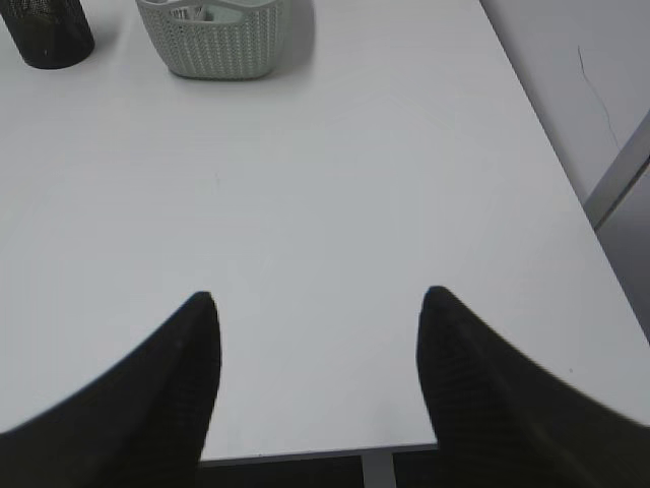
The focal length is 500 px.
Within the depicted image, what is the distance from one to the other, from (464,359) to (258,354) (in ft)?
0.915

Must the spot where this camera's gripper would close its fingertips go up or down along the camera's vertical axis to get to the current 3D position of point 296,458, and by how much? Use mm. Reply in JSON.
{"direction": "down", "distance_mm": 121}

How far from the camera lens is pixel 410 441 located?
0.319 metres

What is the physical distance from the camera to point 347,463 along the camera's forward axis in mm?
320

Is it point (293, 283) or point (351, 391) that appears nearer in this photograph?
point (351, 391)

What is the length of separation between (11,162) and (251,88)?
235 millimetres

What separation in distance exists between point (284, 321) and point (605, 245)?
0.283 metres

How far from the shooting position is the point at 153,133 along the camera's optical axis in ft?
1.586

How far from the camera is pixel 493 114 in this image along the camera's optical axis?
1.676ft

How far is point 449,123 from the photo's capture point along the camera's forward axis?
501 millimetres

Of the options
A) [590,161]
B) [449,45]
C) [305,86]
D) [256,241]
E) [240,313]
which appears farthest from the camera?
[449,45]

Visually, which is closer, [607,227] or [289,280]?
[289,280]

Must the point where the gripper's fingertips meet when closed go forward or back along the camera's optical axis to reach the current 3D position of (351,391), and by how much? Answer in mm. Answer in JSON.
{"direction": "forward", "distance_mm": 216}

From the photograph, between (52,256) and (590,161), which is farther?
(590,161)

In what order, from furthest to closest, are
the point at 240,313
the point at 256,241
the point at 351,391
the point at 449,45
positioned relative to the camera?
the point at 449,45 > the point at 256,241 > the point at 240,313 > the point at 351,391

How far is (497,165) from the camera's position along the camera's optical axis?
0.467 metres

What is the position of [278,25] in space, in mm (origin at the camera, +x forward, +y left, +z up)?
(504, 49, 201)

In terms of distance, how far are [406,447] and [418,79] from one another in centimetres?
37.8

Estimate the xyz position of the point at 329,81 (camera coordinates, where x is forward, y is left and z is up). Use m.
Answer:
(0.538, -0.003, 0.154)

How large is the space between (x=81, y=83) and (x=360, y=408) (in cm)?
43.5

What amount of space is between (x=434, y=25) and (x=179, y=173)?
14.20 inches

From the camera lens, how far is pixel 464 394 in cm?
9.1

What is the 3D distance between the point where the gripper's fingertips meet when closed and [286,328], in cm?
24.9

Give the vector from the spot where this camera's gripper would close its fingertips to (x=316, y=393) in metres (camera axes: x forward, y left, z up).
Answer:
(0.214, 0.006, -0.088)

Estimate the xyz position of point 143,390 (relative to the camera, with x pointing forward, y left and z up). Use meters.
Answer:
(0.077, 0.028, -0.025)

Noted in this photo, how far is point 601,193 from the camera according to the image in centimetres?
42.5

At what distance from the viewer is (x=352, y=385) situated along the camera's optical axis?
339mm
